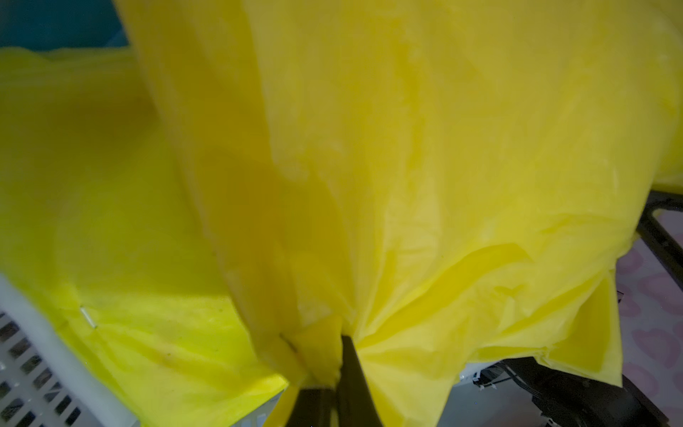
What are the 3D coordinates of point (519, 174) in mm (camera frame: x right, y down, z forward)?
(77, -15, 99)

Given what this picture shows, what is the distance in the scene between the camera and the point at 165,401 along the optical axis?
0.135 metres

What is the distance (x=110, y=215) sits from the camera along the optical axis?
10.8 centimetres

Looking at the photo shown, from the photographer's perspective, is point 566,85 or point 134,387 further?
point 134,387

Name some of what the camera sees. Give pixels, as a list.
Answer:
- basket (33, 370)
- yellow raincoat (407, 166)

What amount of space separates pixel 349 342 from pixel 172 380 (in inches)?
4.53

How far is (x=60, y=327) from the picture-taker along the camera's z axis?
0.115 m

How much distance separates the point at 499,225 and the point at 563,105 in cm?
4.9

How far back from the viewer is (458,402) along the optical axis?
0.421 m

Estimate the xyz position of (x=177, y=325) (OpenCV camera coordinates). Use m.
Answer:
(-0.084, 0.056, 0.127)

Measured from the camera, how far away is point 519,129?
93mm

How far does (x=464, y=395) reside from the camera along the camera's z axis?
1.376 feet

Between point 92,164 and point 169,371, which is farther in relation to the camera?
point 169,371

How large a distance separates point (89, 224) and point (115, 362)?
70mm

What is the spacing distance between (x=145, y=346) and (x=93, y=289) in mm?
38

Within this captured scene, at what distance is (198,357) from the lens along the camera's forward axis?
0.443 ft

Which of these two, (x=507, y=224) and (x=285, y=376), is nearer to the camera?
(x=285, y=376)

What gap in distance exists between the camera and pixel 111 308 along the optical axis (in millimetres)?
117
